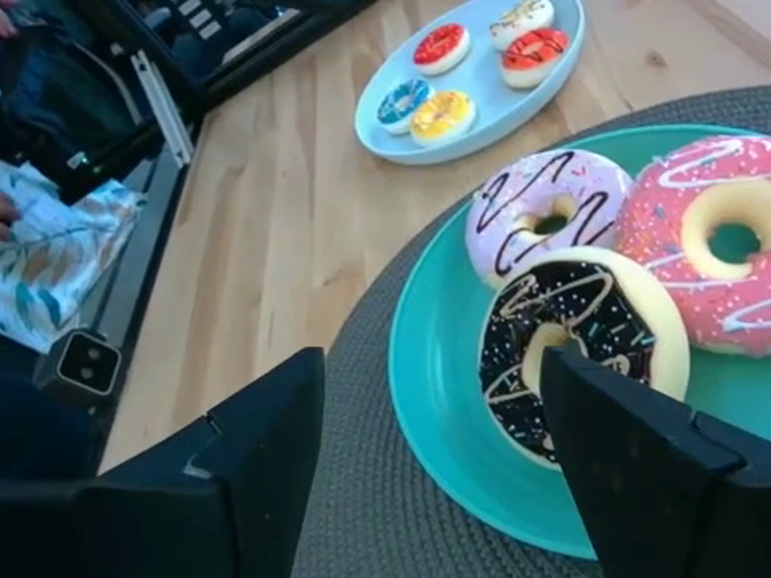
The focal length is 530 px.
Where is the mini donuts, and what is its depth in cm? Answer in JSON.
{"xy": [442, 45], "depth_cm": 43.0}
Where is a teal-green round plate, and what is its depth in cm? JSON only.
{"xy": [444, 450], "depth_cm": 22.3}
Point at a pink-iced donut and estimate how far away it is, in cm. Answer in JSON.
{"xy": [744, 241], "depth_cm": 19.8}
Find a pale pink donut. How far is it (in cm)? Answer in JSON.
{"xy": [548, 203], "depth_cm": 25.4}
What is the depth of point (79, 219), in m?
2.973
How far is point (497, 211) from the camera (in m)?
0.257
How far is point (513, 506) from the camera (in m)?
0.194
